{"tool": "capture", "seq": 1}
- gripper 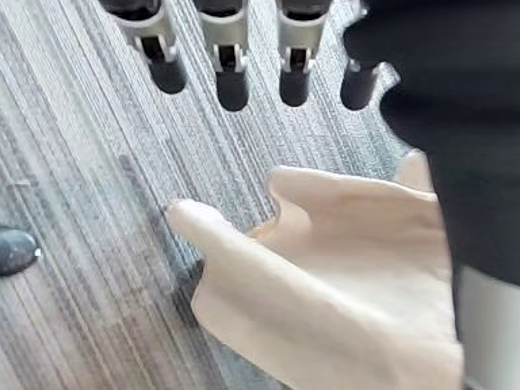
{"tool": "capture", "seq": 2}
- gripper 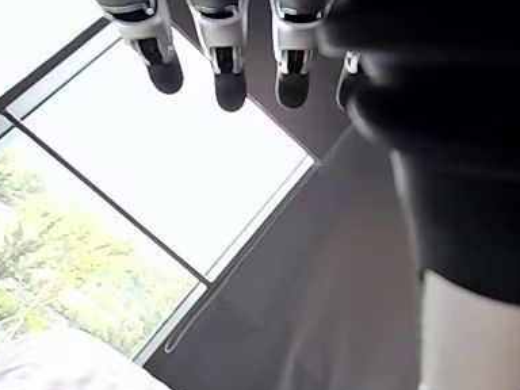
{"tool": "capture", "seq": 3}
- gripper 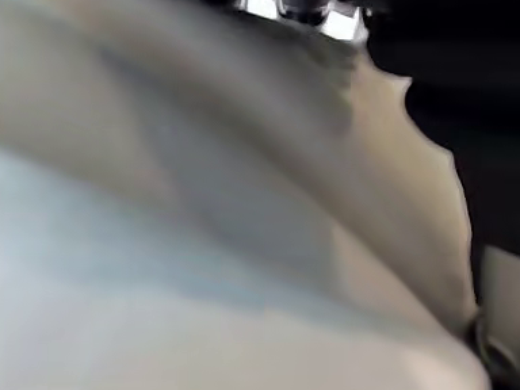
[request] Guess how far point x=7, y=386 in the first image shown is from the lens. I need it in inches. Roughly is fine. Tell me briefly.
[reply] Roughly 21 inches.
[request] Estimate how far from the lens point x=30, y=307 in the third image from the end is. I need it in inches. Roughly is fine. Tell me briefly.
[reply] About 22 inches from the camera.
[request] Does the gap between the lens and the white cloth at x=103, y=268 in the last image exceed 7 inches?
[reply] no
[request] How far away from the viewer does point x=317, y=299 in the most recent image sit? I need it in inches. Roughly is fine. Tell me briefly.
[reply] Approximately 4 inches.
